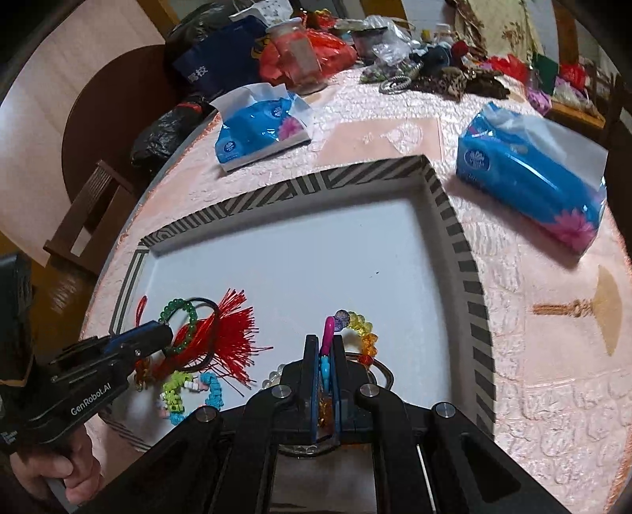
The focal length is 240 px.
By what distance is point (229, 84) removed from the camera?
1.613 feet

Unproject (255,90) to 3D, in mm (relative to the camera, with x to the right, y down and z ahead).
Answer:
(-82, -247, 237)

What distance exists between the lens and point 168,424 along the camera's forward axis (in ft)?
0.516

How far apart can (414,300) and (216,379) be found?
150 mm

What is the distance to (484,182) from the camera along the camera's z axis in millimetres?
148

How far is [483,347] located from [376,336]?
0.062 m

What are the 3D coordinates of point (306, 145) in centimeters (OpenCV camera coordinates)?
(-1.5, -17.0, 27.3)

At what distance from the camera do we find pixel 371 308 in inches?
5.94

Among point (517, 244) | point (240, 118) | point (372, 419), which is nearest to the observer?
point (372, 419)

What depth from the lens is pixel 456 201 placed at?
0.166 meters

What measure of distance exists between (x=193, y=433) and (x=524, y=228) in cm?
23.0

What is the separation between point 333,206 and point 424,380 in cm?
15.0

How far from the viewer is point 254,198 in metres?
0.199

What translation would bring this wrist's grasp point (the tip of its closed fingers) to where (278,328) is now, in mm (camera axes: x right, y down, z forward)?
(-29, -3, 37)

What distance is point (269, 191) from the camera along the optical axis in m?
0.192

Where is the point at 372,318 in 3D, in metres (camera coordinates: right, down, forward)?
(0.034, 0.023, 0.147)

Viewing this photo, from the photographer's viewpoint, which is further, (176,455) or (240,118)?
(240,118)

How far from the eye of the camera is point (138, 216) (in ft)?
1.280

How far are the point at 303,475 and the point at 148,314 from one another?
23.2cm

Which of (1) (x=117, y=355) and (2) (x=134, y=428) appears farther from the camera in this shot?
(2) (x=134, y=428)

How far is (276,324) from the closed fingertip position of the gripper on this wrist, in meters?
0.050

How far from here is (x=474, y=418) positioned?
0.086 meters

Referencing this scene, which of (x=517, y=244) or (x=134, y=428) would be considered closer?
(x=517, y=244)

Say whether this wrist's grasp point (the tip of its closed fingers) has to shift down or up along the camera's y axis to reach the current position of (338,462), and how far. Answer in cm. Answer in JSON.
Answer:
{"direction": "down", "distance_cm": 6.8}

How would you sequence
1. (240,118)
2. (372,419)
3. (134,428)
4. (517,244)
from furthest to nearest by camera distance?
1. (240,118)
2. (134,428)
3. (517,244)
4. (372,419)

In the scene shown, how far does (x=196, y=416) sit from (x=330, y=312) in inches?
4.30

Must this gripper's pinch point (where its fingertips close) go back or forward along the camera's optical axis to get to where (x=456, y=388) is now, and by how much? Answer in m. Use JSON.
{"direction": "back", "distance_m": 0.020}
